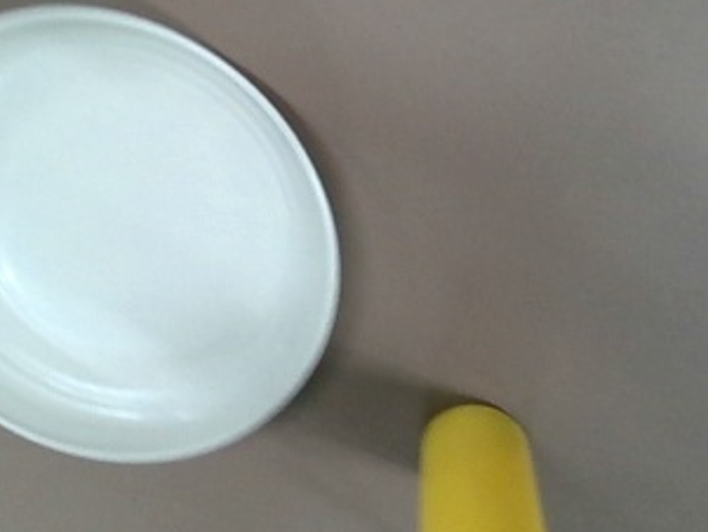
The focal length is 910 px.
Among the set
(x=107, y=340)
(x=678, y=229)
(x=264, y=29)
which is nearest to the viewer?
(x=264, y=29)

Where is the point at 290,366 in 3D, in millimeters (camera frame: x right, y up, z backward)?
(-28, -43, -393)

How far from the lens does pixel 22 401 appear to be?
16.01 inches

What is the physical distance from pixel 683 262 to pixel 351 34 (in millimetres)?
165

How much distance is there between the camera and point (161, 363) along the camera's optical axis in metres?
0.408

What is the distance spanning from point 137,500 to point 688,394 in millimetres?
263

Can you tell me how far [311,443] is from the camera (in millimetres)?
427

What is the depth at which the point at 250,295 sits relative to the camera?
39.2 cm

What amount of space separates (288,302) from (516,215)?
10.2cm

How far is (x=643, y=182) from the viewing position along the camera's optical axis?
368 mm

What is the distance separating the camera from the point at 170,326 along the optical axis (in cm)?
40.0

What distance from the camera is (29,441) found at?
436 millimetres

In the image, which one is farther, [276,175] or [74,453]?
[74,453]

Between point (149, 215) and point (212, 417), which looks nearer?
point (149, 215)

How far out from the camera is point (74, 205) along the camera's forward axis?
14.90 inches

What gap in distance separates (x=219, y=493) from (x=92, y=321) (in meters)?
0.108

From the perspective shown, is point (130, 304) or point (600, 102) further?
point (130, 304)

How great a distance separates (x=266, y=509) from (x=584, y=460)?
0.499 ft

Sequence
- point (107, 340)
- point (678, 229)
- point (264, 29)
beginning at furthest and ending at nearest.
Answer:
point (107, 340)
point (678, 229)
point (264, 29)

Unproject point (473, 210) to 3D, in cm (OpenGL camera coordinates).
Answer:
(4.9, 2.3, -37.6)

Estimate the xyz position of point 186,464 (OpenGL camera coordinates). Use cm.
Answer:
(-8.1, -9.5, -43.7)

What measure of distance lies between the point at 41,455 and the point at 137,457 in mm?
63

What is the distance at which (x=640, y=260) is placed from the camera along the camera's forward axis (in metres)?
0.382
